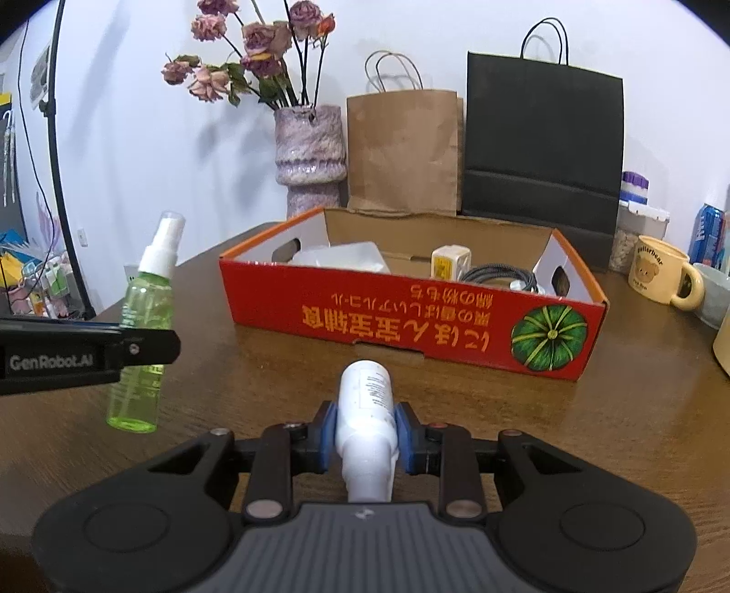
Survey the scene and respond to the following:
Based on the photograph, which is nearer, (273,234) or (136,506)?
(136,506)

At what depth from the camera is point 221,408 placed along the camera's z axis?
22.4 cm

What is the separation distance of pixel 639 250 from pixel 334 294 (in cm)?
44.9

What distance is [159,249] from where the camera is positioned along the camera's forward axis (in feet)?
0.528

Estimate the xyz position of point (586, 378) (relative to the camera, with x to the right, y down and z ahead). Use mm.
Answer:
(183, 41, 237)

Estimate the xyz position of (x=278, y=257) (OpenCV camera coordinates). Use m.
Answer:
(-0.101, -0.084, 0.377)

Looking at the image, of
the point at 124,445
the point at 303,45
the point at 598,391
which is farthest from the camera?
the point at 303,45

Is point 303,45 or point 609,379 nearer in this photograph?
point 609,379

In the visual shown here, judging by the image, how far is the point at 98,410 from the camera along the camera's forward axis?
0.214 m

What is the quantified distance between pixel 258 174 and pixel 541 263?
0.629 m

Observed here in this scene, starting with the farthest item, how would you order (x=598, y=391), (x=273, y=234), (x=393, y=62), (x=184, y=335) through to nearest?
(x=393, y=62)
(x=273, y=234)
(x=184, y=335)
(x=598, y=391)

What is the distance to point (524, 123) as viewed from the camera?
0.392 meters

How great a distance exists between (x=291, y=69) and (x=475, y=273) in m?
0.571

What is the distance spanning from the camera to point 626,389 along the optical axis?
0.221 m

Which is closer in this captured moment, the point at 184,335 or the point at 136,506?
the point at 136,506

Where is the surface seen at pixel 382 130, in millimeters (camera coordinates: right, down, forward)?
(28, -347, 519)

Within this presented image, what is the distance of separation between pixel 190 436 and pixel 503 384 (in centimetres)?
22.8

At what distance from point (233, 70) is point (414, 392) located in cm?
64.3

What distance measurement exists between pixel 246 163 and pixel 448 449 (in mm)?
804

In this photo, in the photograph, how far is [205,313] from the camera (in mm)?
351

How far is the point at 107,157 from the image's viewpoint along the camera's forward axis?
820mm

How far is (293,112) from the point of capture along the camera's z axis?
479mm

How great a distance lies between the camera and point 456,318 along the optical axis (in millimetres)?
240
